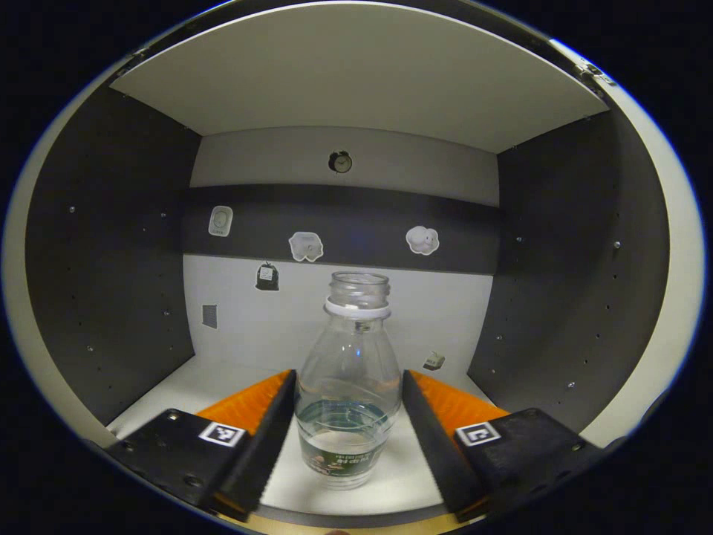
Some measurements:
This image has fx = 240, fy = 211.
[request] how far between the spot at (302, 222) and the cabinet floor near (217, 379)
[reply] about 28.8 centimeters
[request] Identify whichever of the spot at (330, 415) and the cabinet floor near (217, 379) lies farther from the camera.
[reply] the cabinet floor near (217, 379)
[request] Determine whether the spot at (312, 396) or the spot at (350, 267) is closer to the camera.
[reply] the spot at (312, 396)
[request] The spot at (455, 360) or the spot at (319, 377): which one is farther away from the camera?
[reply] the spot at (455, 360)
